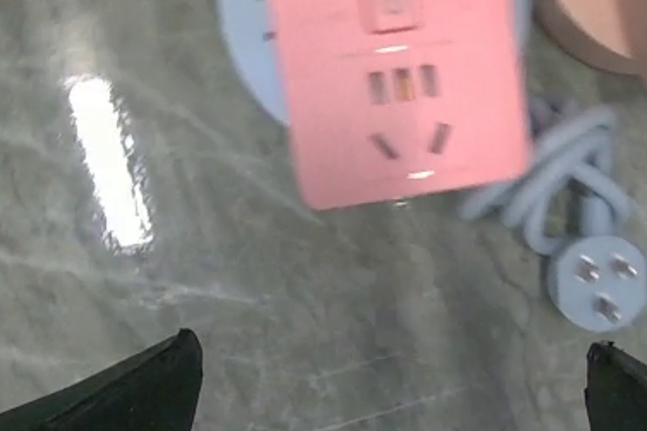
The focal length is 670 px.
Question: After a vertical flip (top swapped with bottom), which half of the image would the small grey plug seen at 598,284 be in, right or left?
Answer: right

Question: Cutting away the image from the bottom up, is the pink socket cube seen at 395,38 gone before the small grey plug seen at 598,284?
Answer: no

Question: If the pink socket cube seen at 395,38 were put where the small grey plug seen at 598,284 is and the small grey plug seen at 598,284 where the pink socket cube seen at 395,38 is, would the small grey plug seen at 598,284 be moving away from the camera?
Answer: no

Question: Suppose a toss meant for the pink socket cube seen at 395,38 hit the small grey plug seen at 598,284 instead. Did it go wide to the left or right of the target, as seen by the camera?
Answer: right

Question: Ranked by vertical place in the image, with rank 1 nearest the top edge, which of the small grey plug seen at 598,284 or the pink socket cube seen at 395,38 has the lower-numbered rank?
Answer: the pink socket cube

